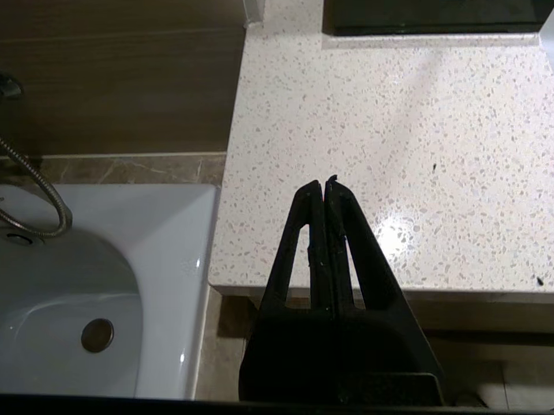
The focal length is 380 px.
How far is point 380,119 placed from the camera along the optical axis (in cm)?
36.0

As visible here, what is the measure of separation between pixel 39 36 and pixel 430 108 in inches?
18.36

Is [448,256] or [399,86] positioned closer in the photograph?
[448,256]

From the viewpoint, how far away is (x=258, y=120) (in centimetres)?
37.6

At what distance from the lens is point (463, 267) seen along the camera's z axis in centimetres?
28.4

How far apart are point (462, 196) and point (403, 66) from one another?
0.504ft

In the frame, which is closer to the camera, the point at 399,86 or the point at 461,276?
the point at 461,276

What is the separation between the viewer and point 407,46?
1.293 feet

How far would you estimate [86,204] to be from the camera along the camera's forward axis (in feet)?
2.066

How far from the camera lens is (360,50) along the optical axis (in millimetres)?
399

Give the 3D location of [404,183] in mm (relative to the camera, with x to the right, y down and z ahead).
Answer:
(113, -22, 330)

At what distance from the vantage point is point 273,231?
321mm

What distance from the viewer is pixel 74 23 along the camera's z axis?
0.446 meters

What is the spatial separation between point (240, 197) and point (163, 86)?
0.916 ft

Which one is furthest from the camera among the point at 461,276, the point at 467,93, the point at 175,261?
the point at 175,261

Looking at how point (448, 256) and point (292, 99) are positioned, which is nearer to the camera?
point (448, 256)

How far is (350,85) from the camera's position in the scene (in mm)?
382

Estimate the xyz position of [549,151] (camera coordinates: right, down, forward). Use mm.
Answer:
(247, -51, 329)

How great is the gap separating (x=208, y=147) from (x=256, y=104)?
0.289 m

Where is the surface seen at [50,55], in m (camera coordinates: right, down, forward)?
(-0.294, -0.197, 0.494)

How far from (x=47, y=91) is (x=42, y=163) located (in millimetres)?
206

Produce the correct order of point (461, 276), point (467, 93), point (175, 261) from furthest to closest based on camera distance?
point (175, 261)
point (467, 93)
point (461, 276)

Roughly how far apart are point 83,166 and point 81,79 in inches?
8.41
